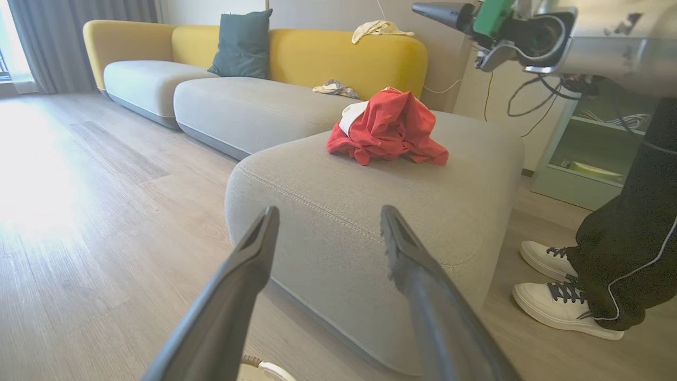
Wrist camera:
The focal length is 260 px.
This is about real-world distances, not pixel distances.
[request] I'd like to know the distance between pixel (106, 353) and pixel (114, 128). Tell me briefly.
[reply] Estimated: 64.9 in.
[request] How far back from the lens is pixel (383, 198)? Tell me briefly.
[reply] About 18.0 in.
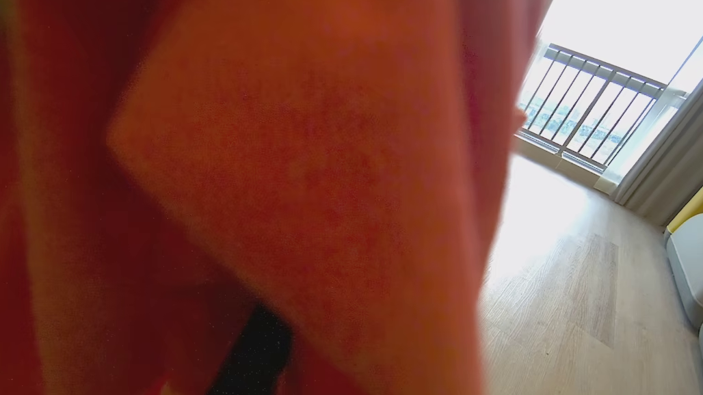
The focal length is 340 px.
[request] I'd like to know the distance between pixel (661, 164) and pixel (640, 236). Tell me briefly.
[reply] Estimated: 34.8 in.
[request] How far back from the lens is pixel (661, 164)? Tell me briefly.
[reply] About 109.4 in.
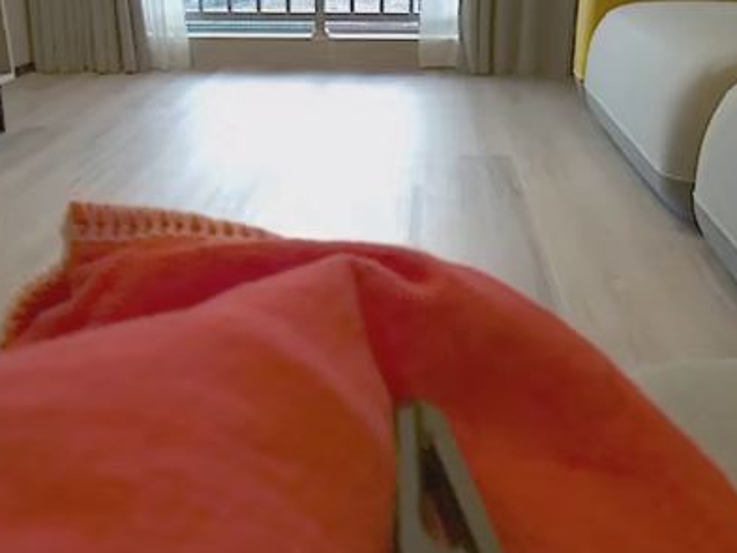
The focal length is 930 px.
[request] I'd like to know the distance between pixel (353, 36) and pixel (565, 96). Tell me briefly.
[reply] Estimated: 39.3 in.
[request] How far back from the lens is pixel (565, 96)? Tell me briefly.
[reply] About 118.8 in.
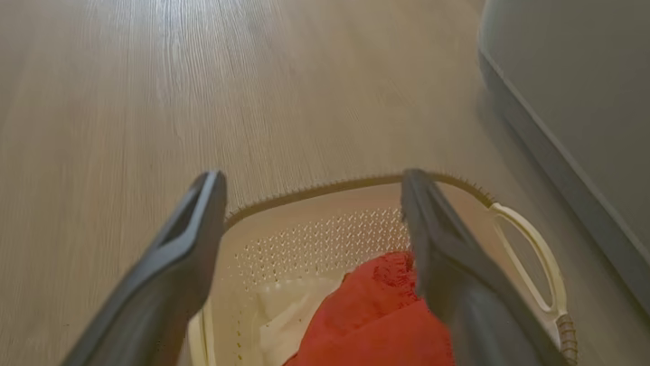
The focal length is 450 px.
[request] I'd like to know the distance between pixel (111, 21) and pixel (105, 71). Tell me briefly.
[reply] Estimated: 6.5 in.
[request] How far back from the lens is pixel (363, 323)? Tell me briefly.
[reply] About 17.2 in.
